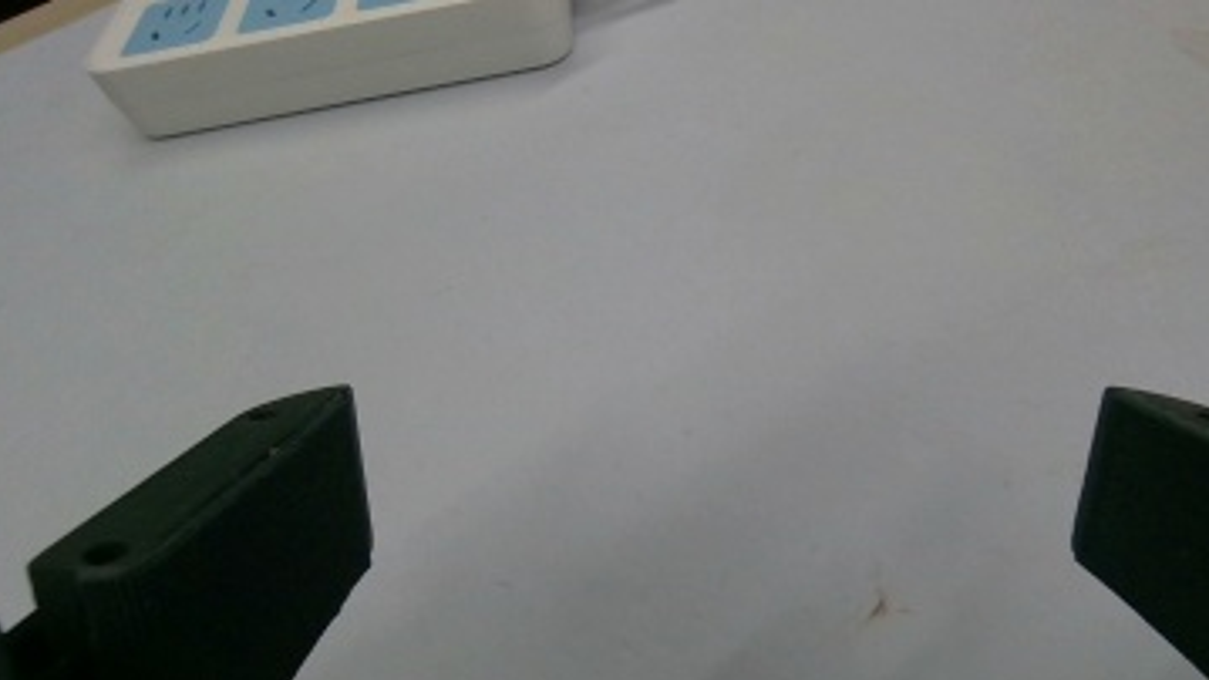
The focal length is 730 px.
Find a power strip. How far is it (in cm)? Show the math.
Location: (324, 58)
Opposite edges: (89, 69), (533, 69)
Size in pixels = 533 - 89 = 444 px
Real size ≈ 14.7 cm
Distance from the camera = focal length · real size / size in pixels = 730 · 14.7 / 444 = 24.2 cm
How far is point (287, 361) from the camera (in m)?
0.198
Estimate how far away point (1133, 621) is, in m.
0.134
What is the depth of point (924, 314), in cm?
17.7
